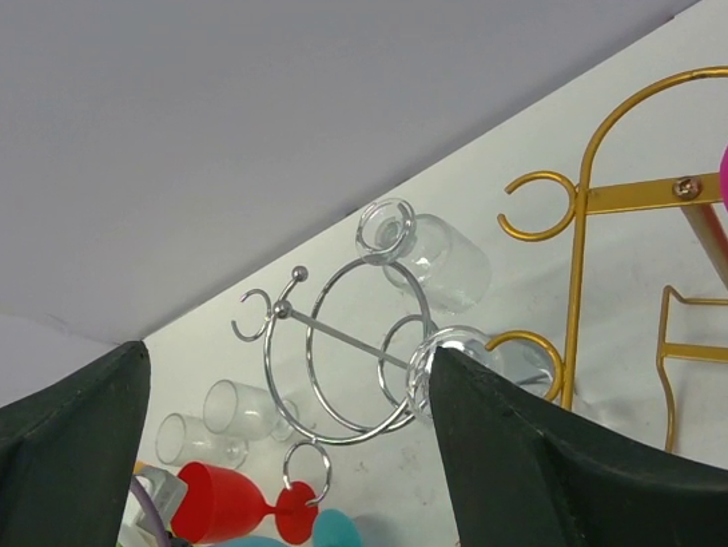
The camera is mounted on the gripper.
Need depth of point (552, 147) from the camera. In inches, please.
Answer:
26.6 inches or so.
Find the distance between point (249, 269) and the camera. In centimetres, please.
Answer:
Point (249, 269) sits about 93.8 centimetres away.
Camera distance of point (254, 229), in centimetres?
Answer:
Its depth is about 84.9 centimetres.
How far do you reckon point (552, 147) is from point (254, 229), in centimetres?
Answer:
About 41.7 centimetres.
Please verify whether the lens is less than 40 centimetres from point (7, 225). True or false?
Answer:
False
